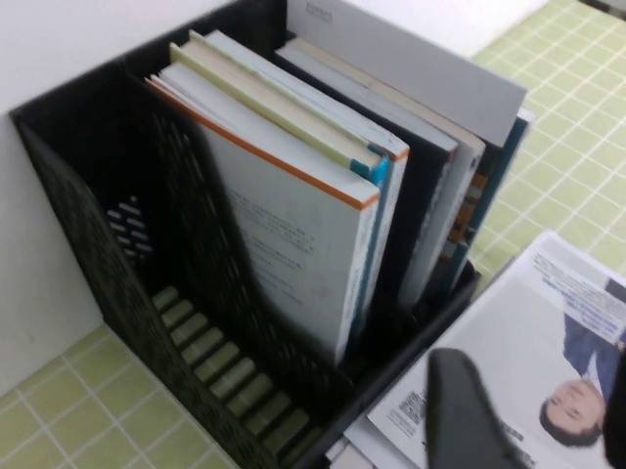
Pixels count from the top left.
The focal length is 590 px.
How far away does the white book at <518, 332> sit from the point where this was shot? Tell me briefly.
Answer:
Roughly 55.7 centimetres from the viewpoint.
How far away does point <219, 108> sit from the point where this was shot? Tell me briefly.
Answer:
Roughly 40.1 centimetres from the viewpoint.
How far away does point <208, 95> sit from the point where this was shot? Tell me briefly.
Answer:
Roughly 40.9 centimetres from the viewpoint.
How far away does point <14, 195> sit from the point where this was shot? Tell me briefly.
Answer:
Roughly 43.8 centimetres from the viewpoint.
How far away does point <280, 228> sit from the point where this was shot? Tell me briefly.
Answer:
Roughly 42.7 centimetres from the viewpoint.
